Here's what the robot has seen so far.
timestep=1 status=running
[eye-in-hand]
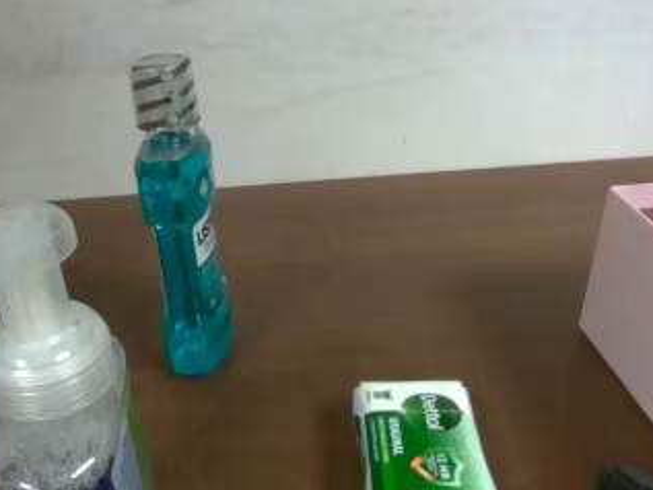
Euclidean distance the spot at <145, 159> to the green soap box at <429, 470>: 19.7cm
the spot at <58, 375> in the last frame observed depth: 18.3cm
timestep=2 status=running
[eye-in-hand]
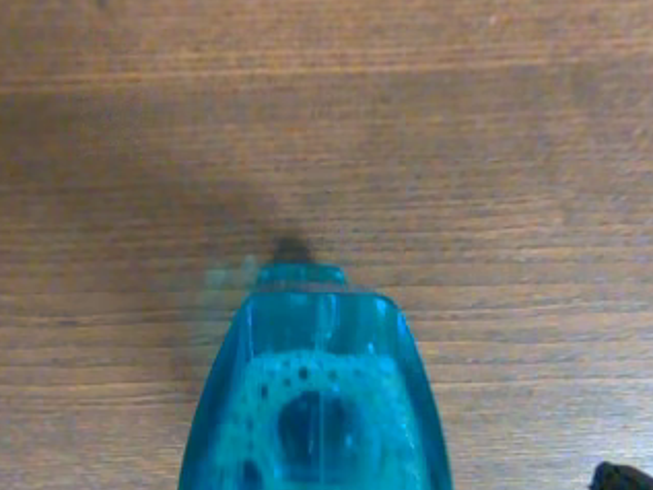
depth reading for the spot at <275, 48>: 21.9cm
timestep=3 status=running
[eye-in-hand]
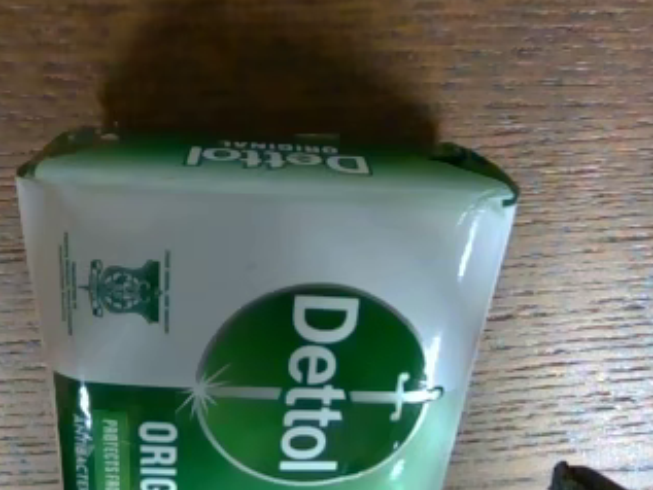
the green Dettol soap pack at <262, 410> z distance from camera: 7.9cm
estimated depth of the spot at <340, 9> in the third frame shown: 9.0cm
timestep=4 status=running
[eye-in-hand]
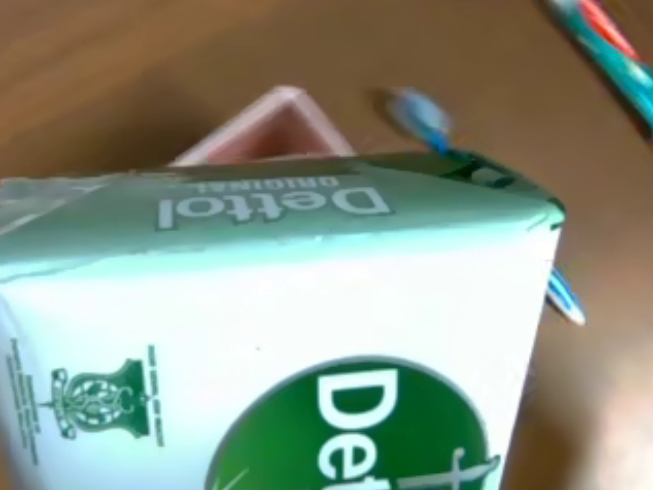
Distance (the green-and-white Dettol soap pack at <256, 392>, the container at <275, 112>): 32.2cm
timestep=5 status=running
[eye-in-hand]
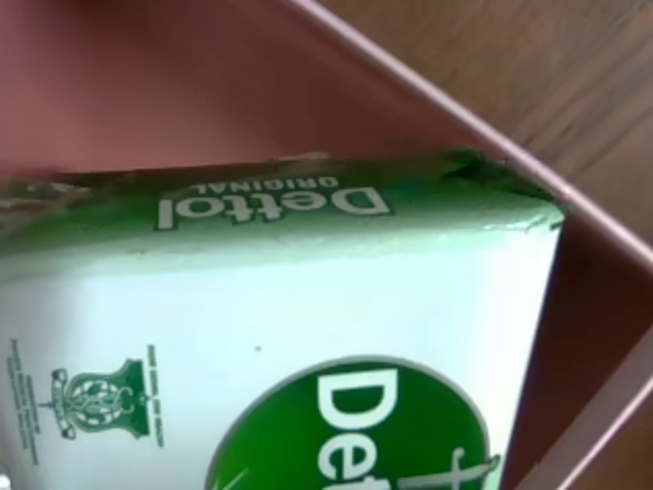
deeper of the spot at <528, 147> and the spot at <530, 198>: The spot at <528, 147>
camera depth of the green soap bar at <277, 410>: 6.1cm
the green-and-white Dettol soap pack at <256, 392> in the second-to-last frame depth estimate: 6.0cm
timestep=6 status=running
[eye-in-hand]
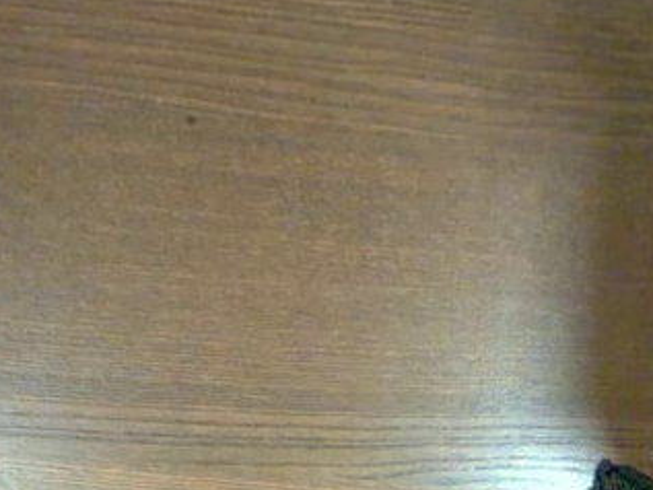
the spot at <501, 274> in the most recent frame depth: 31.4cm
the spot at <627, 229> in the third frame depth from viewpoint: 10.5cm
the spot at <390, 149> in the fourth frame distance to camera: 46.8cm
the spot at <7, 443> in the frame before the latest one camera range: 5.8cm
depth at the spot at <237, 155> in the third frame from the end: 38.8cm
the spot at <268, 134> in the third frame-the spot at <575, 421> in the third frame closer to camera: The spot at <268, 134> in the third frame
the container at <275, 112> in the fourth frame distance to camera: 37.0cm
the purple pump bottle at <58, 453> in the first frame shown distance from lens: 18.3cm
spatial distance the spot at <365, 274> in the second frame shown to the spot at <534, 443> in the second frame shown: 7.9cm
